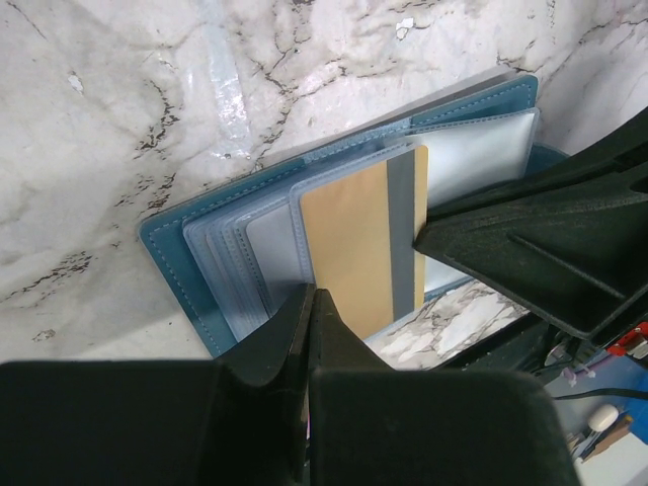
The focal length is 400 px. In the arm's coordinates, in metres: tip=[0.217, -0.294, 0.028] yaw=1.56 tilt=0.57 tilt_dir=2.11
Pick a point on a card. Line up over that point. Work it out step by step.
Card: at (354, 243)
Going straight down, the gripper lands at: (289, 270)
Offset right in the picture ≈ 0.021 m
Offset up in the picture ≈ 0.016 m
Picture right, in the arm's axes = (cos(yaw), sin(yaw)) = (cos(1.56), sin(1.56)) = (0.011, 1.000)
Picture up, in the arm's axes = (-sin(yaw), cos(yaw)) = (-1.000, 0.011)
Move = offset right × picture right + offset up × picture up = 0.021 × (0.011, 1.000) + 0.016 × (-1.000, 0.011) = (-0.016, 0.021) m
Target = tip + move = (0.217, -0.294) + (-0.016, 0.021) = (0.201, -0.273) m
Length of the move = √((-0.016)² + 0.021²) = 0.026 m
Lined up before the move (within 0.02 m)? 0.026 ≥ 0.02, so no
